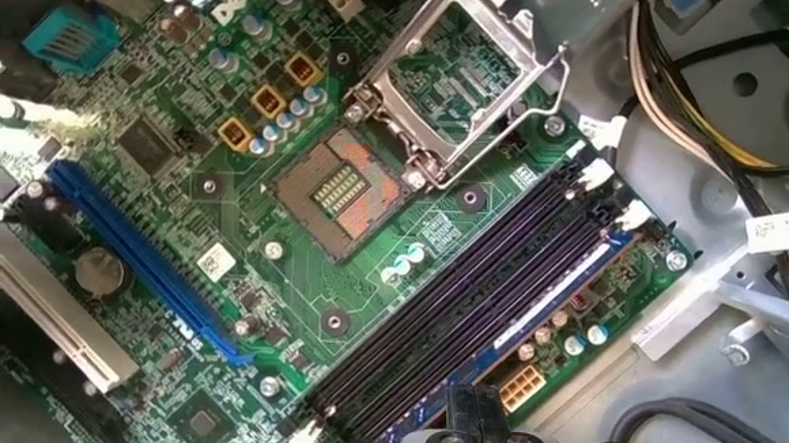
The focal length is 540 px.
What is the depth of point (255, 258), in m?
0.221
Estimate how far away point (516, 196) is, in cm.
21.6
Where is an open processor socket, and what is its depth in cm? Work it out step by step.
Pixel: (342, 190)
Endpoints: (305, 154), (375, 230)
Size in the image = sqrt((375 - 305)^2 + (230 - 154)^2) = 103 px
Physical size: about 4.1 cm
Distance = focal length * physical size / size in the image = 540 * 4.1 / 103 = 21.5 cm
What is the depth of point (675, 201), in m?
0.223
